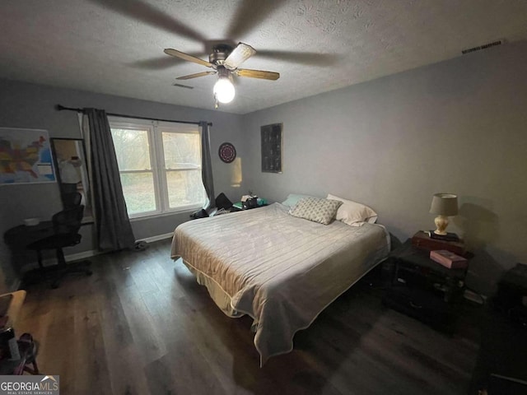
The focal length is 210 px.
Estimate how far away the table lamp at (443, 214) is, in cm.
188.9
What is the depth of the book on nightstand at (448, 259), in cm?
172.7
